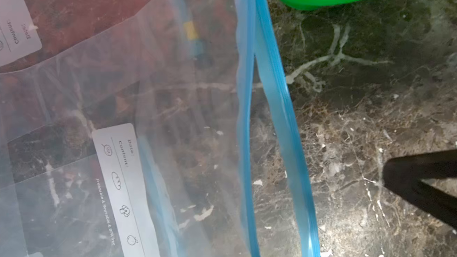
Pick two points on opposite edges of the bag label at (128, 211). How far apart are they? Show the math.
True size ≈ 3.4 cm
Opposite edges: (113, 215), (147, 207)
Size in pixels = √((147 − 113)² + (215 − 207)²) = 35 px
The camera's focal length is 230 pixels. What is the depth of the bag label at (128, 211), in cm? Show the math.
Depth = focal length × true size / size in pixels = 230 × 3.4 / 35 = 22.3 cm
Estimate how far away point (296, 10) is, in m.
0.200
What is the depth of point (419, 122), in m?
0.202
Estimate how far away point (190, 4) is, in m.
0.203
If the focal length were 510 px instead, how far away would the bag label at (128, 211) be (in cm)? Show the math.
Depth = focal length × true size / size in pixels = 510 × 3.4 / 35 = 49.5 cm
